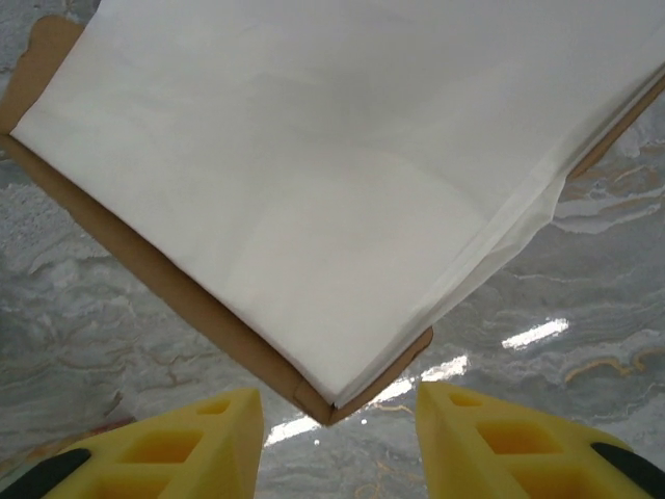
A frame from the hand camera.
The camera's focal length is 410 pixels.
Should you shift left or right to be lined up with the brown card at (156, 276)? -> left
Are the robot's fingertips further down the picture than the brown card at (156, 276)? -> yes
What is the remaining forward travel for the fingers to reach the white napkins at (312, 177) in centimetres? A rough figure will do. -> 10
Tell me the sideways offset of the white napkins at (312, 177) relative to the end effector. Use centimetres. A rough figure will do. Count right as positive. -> -1
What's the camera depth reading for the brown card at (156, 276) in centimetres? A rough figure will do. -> 19
